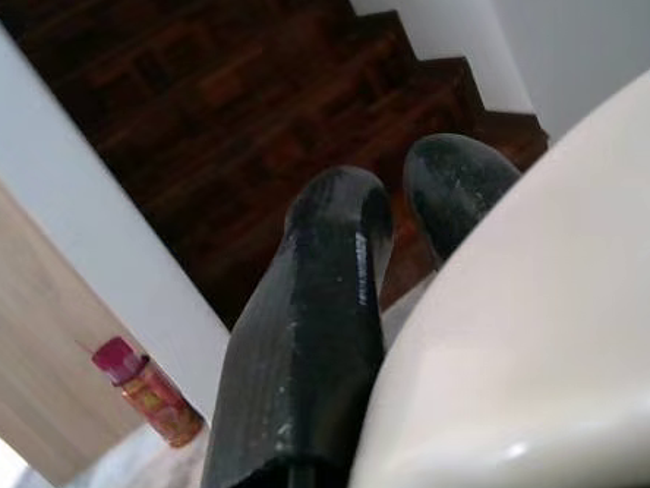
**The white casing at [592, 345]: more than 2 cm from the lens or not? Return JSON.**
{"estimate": true}

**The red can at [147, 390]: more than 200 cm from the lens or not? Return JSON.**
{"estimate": false}

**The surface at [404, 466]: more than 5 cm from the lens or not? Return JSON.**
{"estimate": true}

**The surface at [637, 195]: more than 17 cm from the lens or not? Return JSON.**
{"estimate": false}

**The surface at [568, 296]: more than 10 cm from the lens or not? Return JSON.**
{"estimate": false}

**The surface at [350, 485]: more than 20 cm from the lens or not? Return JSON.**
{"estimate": false}

